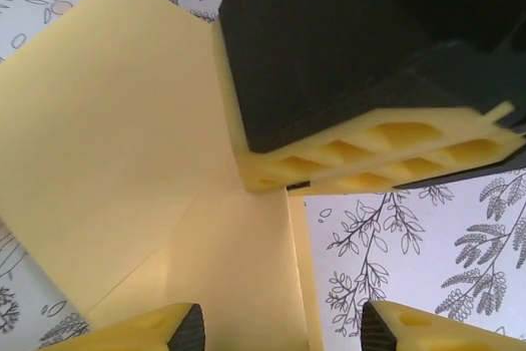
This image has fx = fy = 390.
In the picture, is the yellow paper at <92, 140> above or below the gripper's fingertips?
above
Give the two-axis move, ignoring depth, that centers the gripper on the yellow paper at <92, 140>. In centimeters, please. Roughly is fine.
left: 7 cm / up: 2 cm
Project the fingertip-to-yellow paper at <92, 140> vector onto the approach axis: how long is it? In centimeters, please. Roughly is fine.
6 cm
